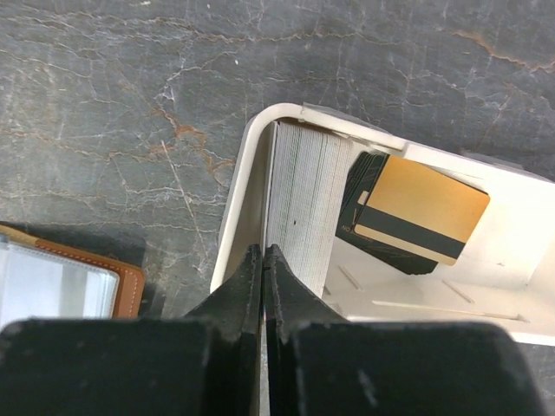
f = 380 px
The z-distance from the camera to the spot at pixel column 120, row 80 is 184mm.
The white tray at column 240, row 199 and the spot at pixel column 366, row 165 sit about 98mm from each other.
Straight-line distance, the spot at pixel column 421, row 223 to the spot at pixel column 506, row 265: 97mm.
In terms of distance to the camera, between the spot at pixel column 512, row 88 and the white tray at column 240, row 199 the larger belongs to the spot at pixel column 512, row 88.
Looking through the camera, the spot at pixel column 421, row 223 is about 244mm away.
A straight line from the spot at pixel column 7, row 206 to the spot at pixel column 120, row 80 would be 88mm long.
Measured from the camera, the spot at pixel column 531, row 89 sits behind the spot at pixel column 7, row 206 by 62mm.
